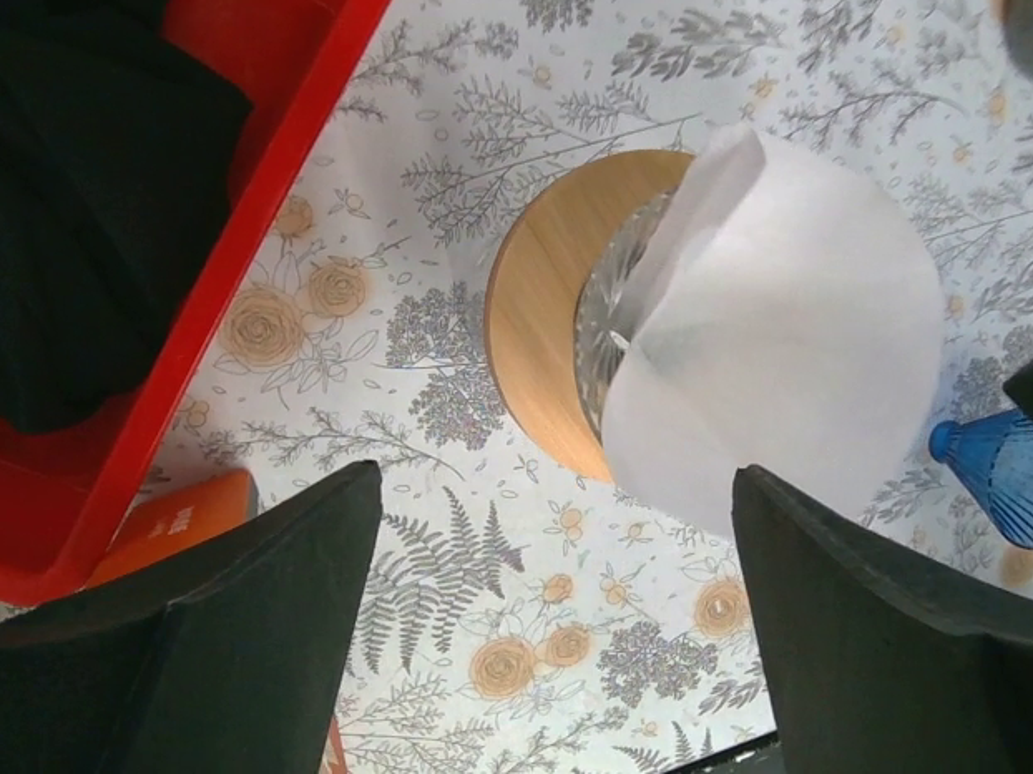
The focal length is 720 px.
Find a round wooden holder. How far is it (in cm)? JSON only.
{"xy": [577, 213], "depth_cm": 23.8}
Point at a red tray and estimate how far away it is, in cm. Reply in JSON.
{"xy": [4, 532], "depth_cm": 27.9}
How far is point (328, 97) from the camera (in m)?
0.267
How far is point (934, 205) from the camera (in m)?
0.460
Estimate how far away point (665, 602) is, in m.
0.451
